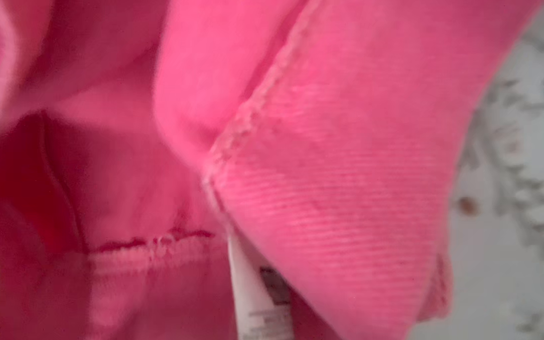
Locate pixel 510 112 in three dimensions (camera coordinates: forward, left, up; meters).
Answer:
(0.115, -0.075, 0.016)

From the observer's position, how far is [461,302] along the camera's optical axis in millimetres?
113

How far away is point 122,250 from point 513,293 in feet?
0.43

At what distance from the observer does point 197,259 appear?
0.12m

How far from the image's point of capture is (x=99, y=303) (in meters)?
0.11

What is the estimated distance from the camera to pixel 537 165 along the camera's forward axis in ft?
0.37

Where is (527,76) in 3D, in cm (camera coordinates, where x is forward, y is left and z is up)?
(11.5, -8.0, 2.7)

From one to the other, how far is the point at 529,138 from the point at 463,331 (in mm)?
61

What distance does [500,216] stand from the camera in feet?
0.37

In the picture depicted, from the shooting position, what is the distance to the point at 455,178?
0.12m

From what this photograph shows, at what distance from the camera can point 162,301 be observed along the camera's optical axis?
4.40 inches

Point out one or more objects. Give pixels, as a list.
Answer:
- white care label (266, 334)

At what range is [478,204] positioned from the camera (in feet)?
0.38
